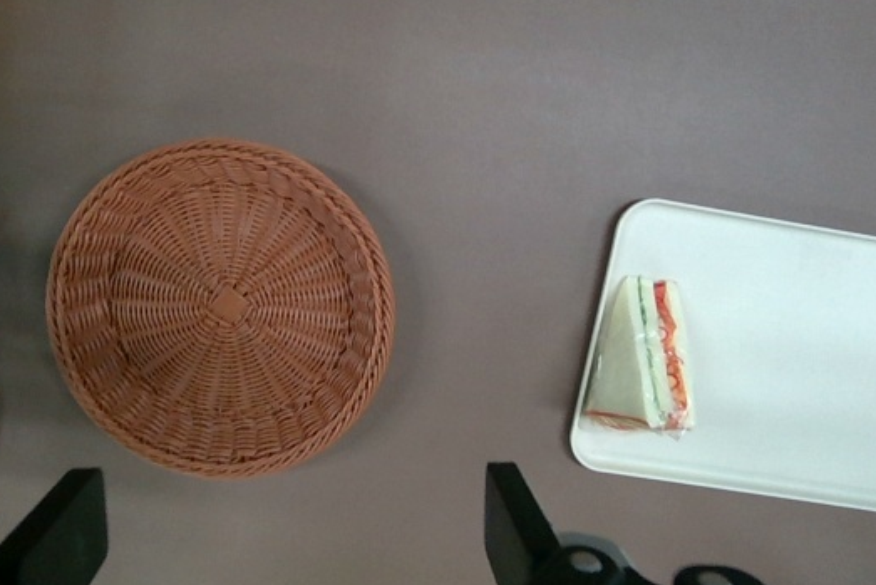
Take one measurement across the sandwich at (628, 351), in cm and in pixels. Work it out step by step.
Actual size: about 7.7 cm
Opposite edges: (597, 349), (684, 355)
Size in pixels = sqrt((684 - 597)^2 + (355 - 349)^2) = 87 px
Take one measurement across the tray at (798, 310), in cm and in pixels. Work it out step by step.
Actual size: about 26.6 cm
Opposite edges: (740, 490), (779, 221)
Size in pixels = sqrt((779 - 740)^2 + (490 - 221)^2) = 272 px
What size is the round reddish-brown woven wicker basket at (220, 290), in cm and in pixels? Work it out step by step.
Actual size: about 28.8 cm
Opposite edges: (47, 308), (392, 308)
Size in pixels = 392 - 47 = 345 px
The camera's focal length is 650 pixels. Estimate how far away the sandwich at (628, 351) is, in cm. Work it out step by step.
Distance = focal length * actual size / size in pixels = 650 * 7.7 / 87 = 57.5 cm
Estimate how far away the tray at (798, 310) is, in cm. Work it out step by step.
Distance = focal length * actual size / size in pixels = 650 * 26.6 / 272 = 63.6 cm
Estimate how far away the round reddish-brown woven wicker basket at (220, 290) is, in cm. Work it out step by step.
Distance = focal length * actual size / size in pixels = 650 * 28.8 / 345 = 54.3 cm
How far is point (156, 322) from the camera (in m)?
0.59
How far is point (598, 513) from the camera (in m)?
0.64
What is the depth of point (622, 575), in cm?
10.1
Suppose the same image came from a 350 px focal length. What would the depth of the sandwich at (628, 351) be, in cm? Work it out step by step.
Distance = focal length * actual size / size in pixels = 350 * 7.7 / 87 = 31.0 cm
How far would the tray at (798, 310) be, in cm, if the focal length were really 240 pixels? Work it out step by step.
Distance = focal length * actual size / size in pixels = 240 * 26.6 / 272 = 23.5 cm
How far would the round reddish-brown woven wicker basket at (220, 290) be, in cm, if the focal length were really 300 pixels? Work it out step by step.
Distance = focal length * actual size / size in pixels = 300 * 28.8 / 345 = 25.0 cm
